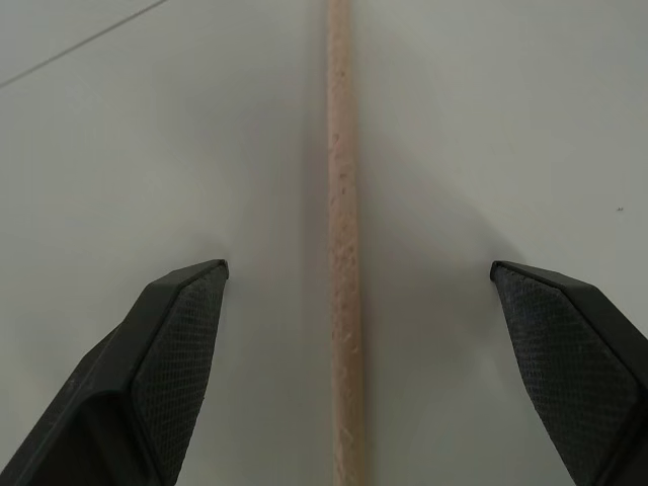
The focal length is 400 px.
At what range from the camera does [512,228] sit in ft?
0.34

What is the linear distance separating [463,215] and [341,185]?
0.03m

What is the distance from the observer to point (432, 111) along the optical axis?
110mm

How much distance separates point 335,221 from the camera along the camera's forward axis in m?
0.10

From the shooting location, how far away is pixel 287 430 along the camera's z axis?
0.297 feet

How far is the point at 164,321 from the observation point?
66 millimetres

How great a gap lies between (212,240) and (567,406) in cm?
8.7

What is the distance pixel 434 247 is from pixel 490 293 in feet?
0.06

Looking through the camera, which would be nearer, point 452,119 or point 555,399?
point 555,399

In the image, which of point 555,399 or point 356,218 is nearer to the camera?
point 555,399

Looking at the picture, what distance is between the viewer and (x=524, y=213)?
0.10 metres

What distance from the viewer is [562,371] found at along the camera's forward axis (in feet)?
0.23

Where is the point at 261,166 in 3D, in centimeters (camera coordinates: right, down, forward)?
(-1.7, -2.2, 11.0)

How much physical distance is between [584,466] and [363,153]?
3.20 inches

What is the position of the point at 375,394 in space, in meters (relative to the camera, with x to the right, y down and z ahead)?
(0.012, 0.035, 0.093)

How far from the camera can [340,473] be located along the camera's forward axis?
0.291ft

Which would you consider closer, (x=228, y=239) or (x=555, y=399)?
(x=555, y=399)

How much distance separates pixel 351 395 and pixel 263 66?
0.312ft

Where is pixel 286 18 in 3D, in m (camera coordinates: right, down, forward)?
(-0.012, -0.069, 0.120)

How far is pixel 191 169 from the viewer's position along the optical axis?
0.370ft
